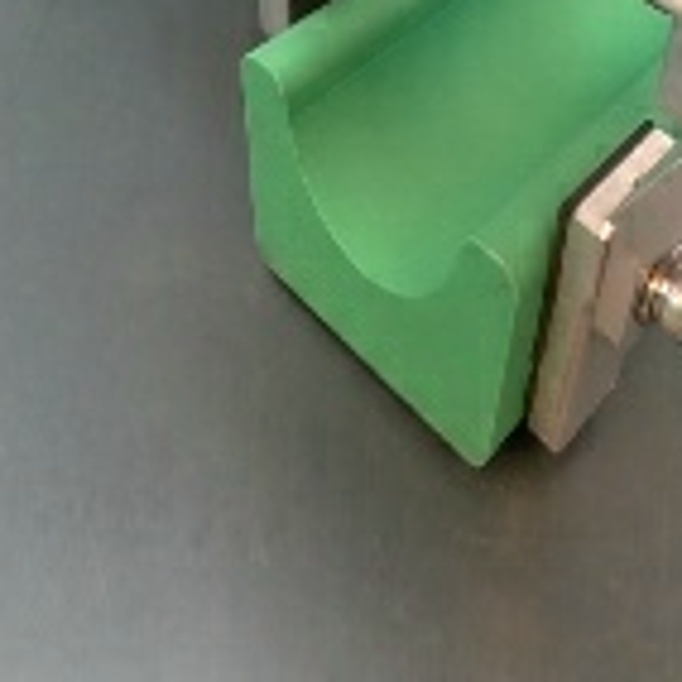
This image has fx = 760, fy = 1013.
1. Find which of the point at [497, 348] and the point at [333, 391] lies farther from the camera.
The more distant is the point at [333, 391].
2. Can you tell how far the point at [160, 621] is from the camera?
About 11.9 cm.
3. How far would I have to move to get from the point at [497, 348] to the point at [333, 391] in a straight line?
Looks like 4.0 cm.
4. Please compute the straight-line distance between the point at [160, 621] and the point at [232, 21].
Straight line: 13.0 cm.
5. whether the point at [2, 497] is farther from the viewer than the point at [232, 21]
No.
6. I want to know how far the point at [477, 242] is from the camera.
10.9 cm from the camera.
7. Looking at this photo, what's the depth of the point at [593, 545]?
12.7 cm, roughly.
